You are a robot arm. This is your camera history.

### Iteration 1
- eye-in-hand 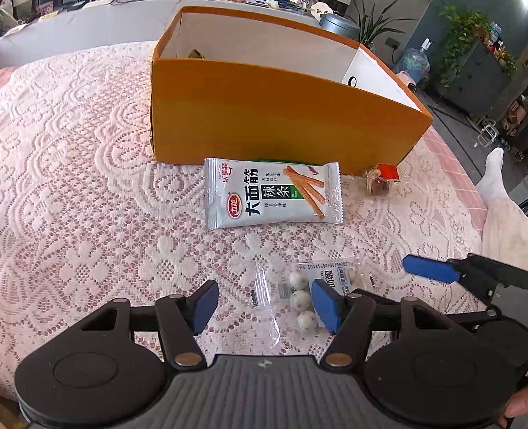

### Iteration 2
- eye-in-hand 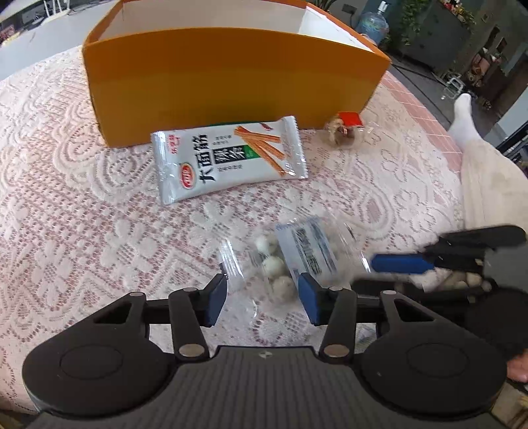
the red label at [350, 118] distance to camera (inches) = 9.4
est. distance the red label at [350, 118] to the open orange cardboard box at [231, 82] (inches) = 5.3
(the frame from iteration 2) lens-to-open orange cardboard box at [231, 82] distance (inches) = 7.3
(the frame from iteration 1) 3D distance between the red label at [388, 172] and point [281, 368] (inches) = 10.5
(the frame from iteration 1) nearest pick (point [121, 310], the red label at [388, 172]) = point [121, 310]
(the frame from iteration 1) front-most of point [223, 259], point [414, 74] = point [223, 259]
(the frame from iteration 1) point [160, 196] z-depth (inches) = 8.8
